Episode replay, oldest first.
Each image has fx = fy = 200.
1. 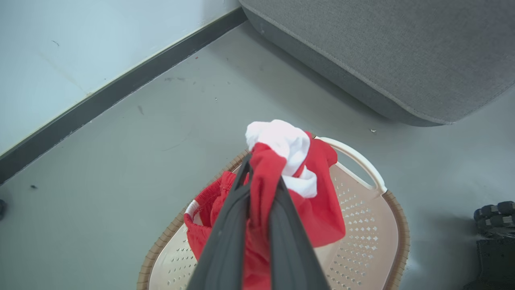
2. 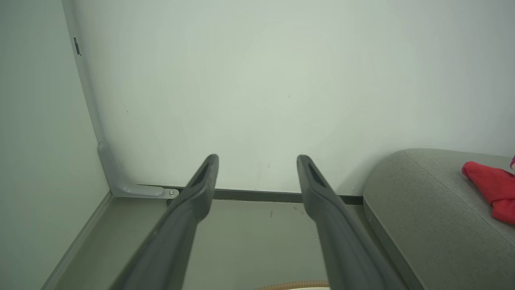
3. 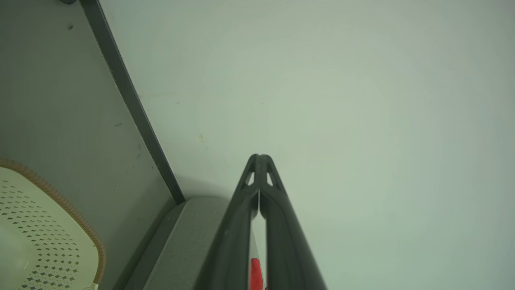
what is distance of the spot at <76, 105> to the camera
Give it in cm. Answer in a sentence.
Along the camera's viewing axis, the spot at <76, 105> is 46.9 cm out.
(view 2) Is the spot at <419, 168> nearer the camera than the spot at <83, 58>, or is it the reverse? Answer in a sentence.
Looking at the spot at <419, 168> and the spot at <83, 58>, the camera sits closer to the spot at <83, 58>.
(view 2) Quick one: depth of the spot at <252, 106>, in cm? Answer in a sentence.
Looking through the camera, the spot at <252, 106> is about 57.2 cm away.
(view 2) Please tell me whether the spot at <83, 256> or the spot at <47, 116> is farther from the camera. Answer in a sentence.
Comparing how far the spot at <83, 256> and the spot at <47, 116> are from the camera, the farther is the spot at <83, 256>.
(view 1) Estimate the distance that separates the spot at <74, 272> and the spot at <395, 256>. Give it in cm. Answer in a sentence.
The straight-line distance between the spot at <74, 272> and the spot at <395, 256> is 49.4 cm.
